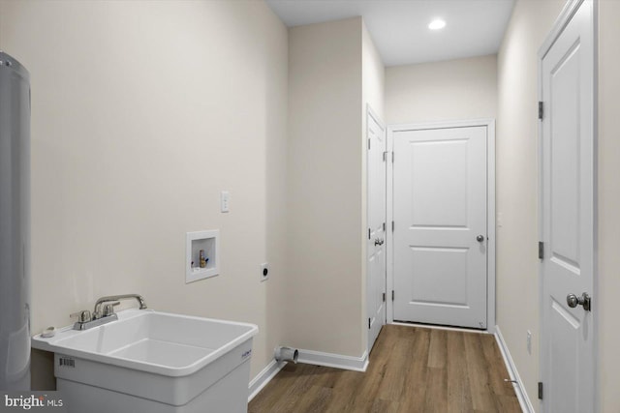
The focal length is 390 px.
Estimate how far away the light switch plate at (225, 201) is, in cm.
228.1
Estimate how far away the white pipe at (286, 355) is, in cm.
290.4
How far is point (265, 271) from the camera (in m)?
2.750
